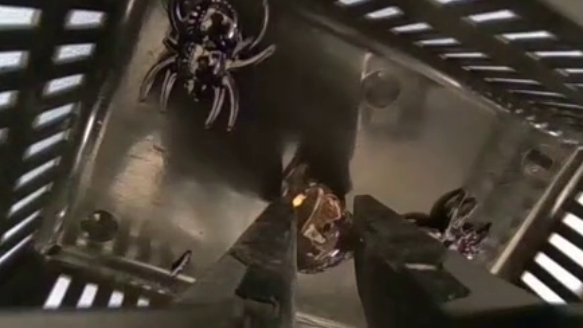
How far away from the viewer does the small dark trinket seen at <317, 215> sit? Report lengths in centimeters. About 11.6 centimeters.
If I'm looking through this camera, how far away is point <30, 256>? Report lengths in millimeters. Looks like 101 millimeters.
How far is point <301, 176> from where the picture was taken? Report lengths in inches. Roughly 4.5 inches.
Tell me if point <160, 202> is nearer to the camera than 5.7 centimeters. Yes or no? no
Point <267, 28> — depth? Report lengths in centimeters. Around 9.8 centimeters.
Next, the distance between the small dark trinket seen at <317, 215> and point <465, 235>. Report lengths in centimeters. 4.7 centimeters
